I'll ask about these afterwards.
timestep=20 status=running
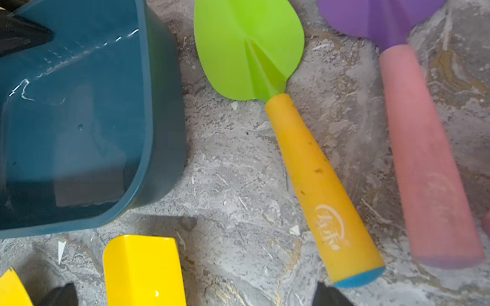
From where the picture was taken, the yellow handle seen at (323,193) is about 171 millimetres away.
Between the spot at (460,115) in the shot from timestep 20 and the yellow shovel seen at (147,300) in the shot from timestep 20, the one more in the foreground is the spot at (460,115) in the shot from timestep 20.
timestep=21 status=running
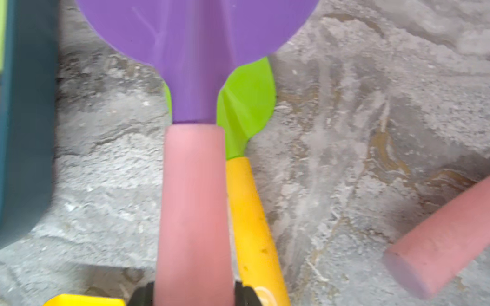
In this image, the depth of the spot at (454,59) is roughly 217 millimetres.
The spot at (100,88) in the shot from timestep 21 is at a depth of 216 millimetres.
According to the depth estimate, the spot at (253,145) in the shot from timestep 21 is 215 millimetres from the camera.
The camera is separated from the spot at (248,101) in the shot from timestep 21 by 210 millimetres.
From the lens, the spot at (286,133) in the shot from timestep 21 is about 216 millimetres away.
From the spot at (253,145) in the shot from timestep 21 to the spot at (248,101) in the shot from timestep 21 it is 28 millimetres.
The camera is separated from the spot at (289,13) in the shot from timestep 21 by 91 millimetres.
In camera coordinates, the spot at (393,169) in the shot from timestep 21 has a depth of 215 millimetres.
